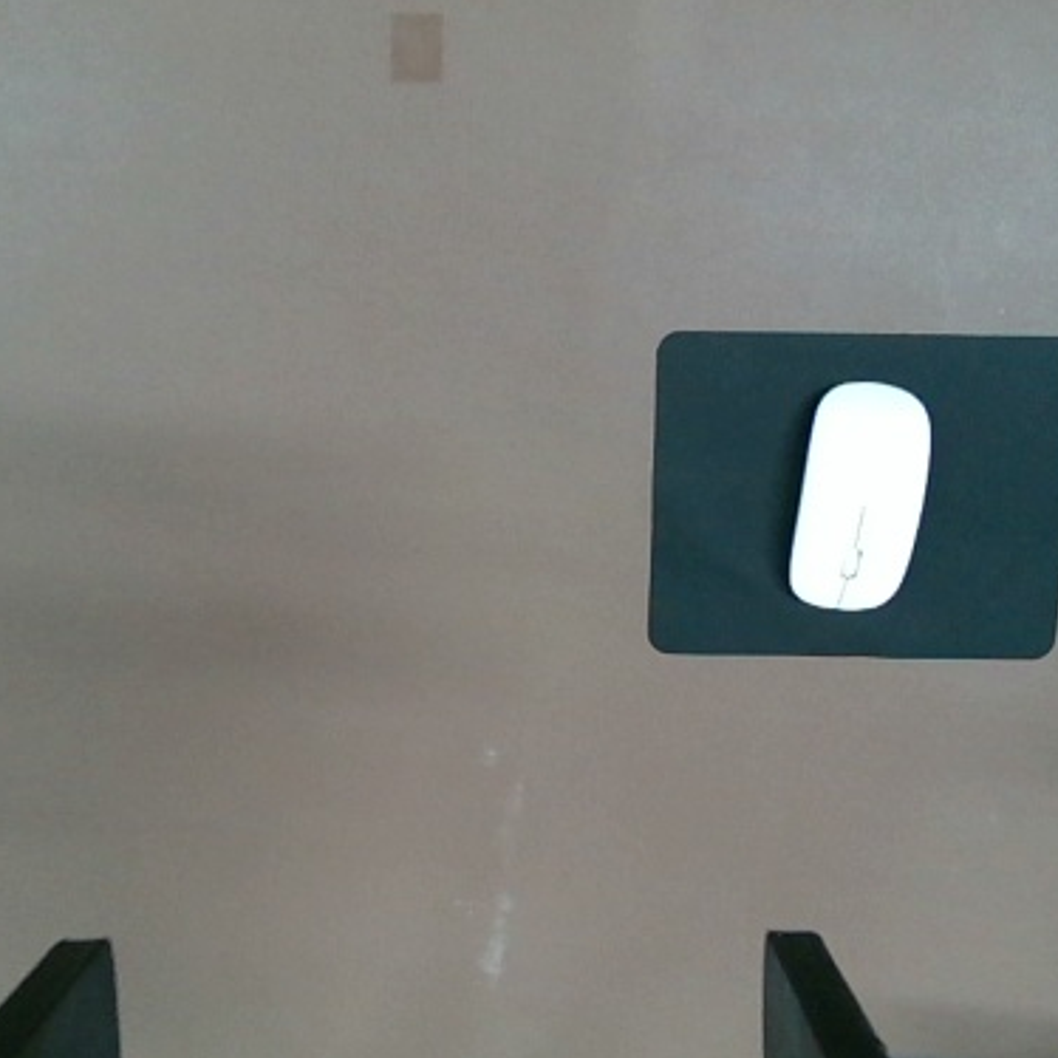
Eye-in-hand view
* **width of the mouse:** 60 mm
* **the mouse long side:** 113 mm
* **depth of the mouse:** 536 mm
